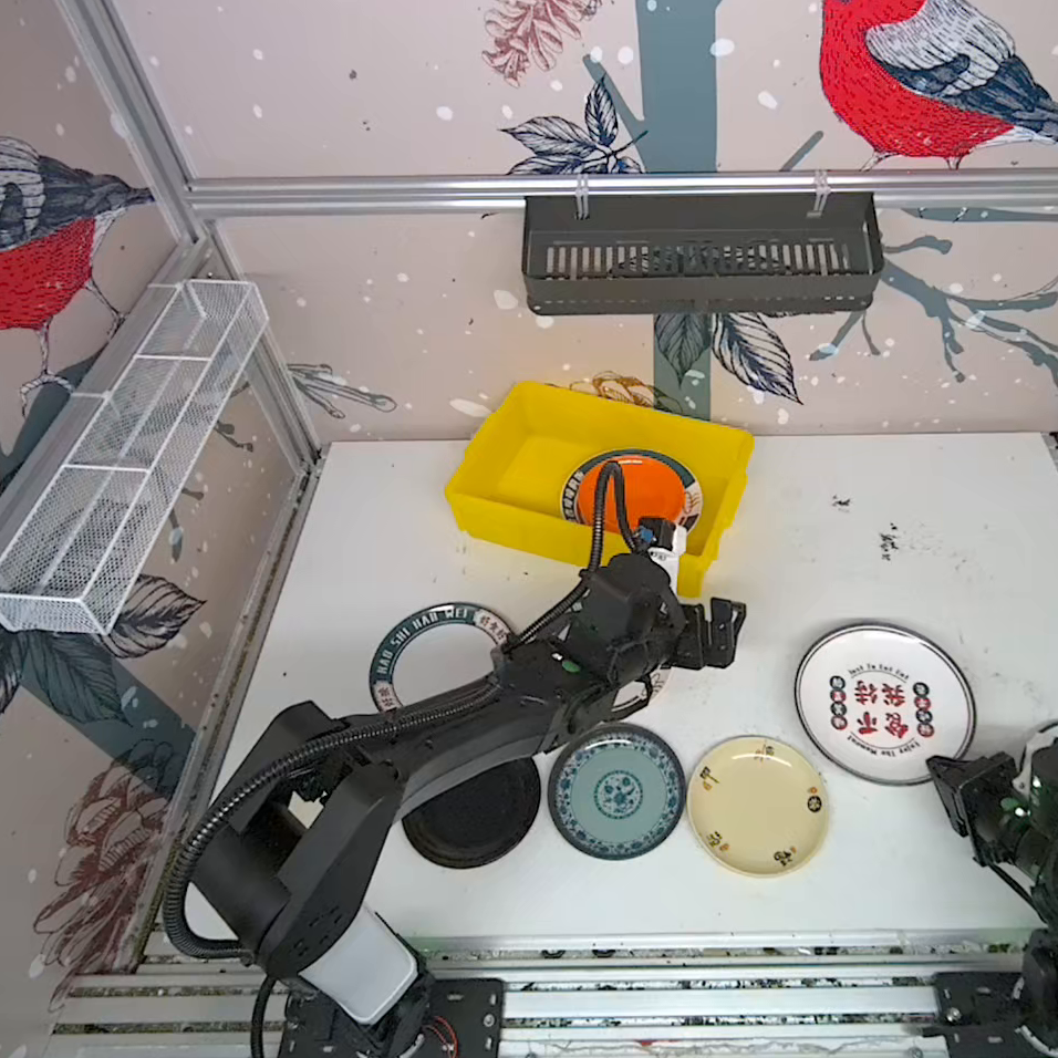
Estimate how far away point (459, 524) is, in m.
1.124
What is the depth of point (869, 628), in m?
0.980
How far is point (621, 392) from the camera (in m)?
1.235
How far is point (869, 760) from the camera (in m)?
0.872
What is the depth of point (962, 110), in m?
0.931
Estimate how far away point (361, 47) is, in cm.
87.4
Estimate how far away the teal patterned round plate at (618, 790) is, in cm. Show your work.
Opposite edges: (569, 839), (666, 742)
Real size ≈ 14.7 cm
Size in pixels = √((666 - 569)² + (839 - 742)²) = 137 px
Focal length ≈ 800 px
Distance = focal length × real size / size in pixels = 800 × 14.7 / 137 = 85.8 cm
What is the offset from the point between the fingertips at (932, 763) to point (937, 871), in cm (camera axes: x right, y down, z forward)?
-0.7, 10.2, -3.5
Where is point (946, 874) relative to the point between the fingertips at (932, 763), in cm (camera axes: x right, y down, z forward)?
0.0, 10.2, -4.2
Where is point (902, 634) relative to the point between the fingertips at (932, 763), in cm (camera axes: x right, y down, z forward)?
-0.3, -12.5, 9.3
